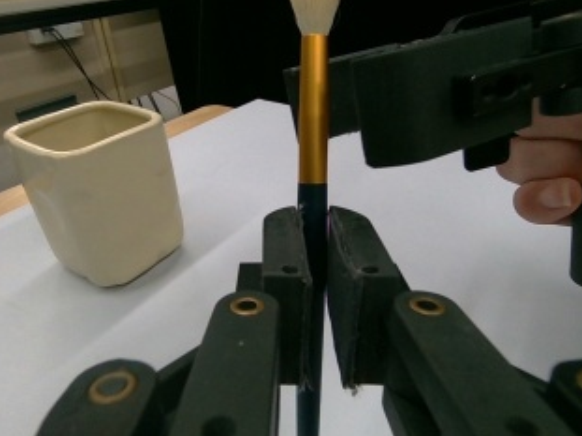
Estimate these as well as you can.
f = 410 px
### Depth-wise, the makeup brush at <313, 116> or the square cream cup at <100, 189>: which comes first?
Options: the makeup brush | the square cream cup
the makeup brush

